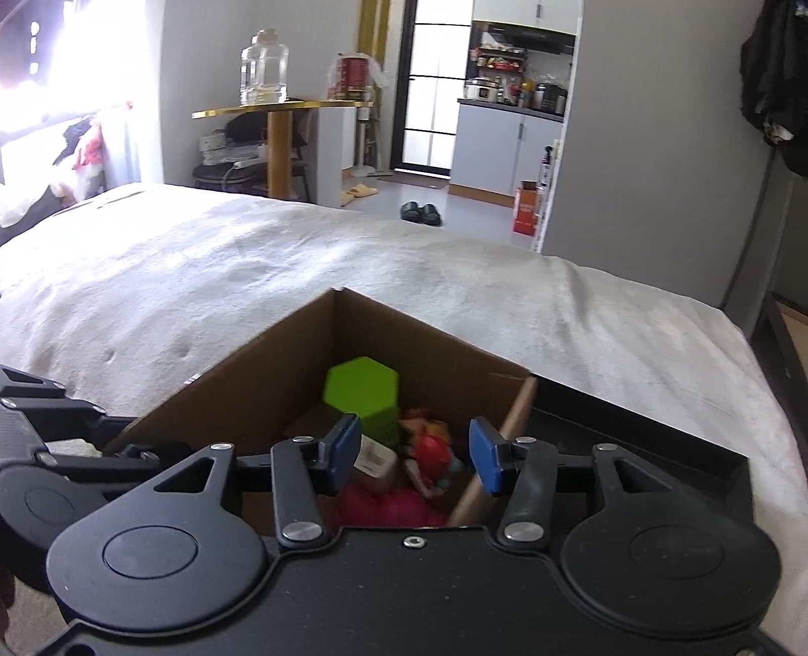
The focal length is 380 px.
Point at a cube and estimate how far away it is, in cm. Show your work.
Pixel: (360, 386)
Opposite edges: (327, 374), (398, 412)
Span in the image = √((398 - 327)² + (412 - 374)²) = 81 px
Real span ≈ 4.9 cm
Distance = focal length · real span / span in the image = 380 · 4.9 / 81 = 23.0 cm
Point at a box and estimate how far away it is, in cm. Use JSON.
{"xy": [528, 199], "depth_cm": 187.3}
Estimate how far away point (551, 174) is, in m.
1.426
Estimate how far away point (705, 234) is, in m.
1.105
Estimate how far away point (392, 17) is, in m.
2.266
